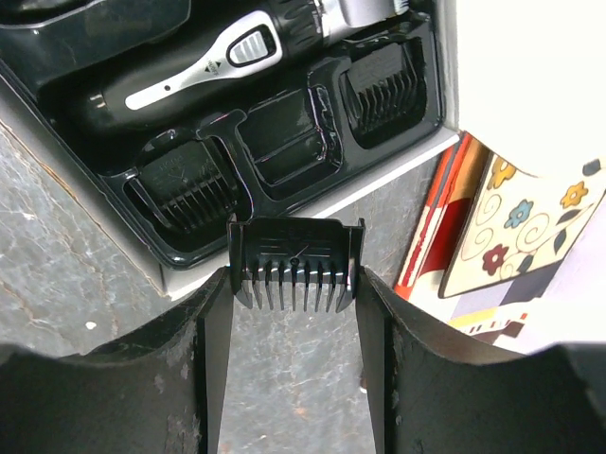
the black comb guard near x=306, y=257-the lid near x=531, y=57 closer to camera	black comb guard
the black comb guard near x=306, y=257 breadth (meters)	0.046
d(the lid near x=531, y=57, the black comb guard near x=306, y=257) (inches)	7.4
